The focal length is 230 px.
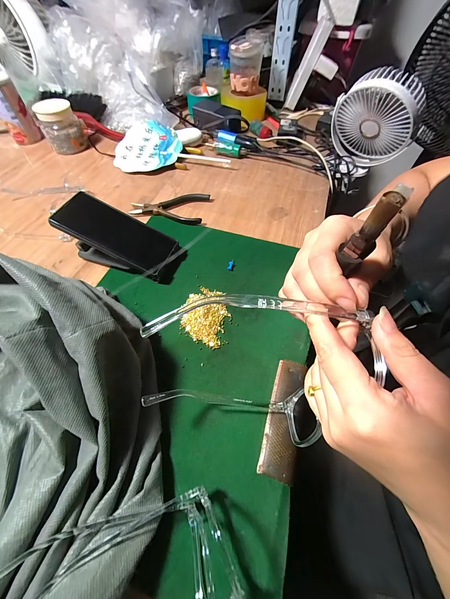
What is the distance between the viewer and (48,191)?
0.469 m

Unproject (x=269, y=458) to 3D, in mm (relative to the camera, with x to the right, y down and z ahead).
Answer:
(44, 157, 232)

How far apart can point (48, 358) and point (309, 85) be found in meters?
0.863

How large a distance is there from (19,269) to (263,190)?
16.93 inches

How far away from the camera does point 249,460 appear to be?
23.5cm

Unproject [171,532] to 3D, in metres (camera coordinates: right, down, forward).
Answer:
(-0.047, 0.205, 0.206)

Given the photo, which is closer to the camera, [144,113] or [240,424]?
[240,424]

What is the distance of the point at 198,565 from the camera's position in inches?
7.55

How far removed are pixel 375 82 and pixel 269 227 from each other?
0.293m

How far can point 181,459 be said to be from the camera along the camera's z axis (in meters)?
0.238

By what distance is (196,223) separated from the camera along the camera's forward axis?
0.418 m

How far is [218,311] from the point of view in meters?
0.321

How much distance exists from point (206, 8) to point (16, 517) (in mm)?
1123

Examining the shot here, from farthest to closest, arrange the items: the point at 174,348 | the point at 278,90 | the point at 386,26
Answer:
the point at 386,26
the point at 278,90
the point at 174,348

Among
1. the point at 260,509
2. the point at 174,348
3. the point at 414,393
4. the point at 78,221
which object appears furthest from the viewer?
the point at 78,221

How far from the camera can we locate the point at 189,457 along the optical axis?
0.781 feet

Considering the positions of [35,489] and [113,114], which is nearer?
[35,489]

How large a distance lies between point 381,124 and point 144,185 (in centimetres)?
46.8

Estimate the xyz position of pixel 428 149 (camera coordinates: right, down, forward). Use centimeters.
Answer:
(62.1, -46.0, 71.7)

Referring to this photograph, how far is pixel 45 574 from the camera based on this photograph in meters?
0.163

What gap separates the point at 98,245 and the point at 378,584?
55.4 centimetres

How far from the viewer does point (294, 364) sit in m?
0.282

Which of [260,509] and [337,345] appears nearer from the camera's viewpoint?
[337,345]
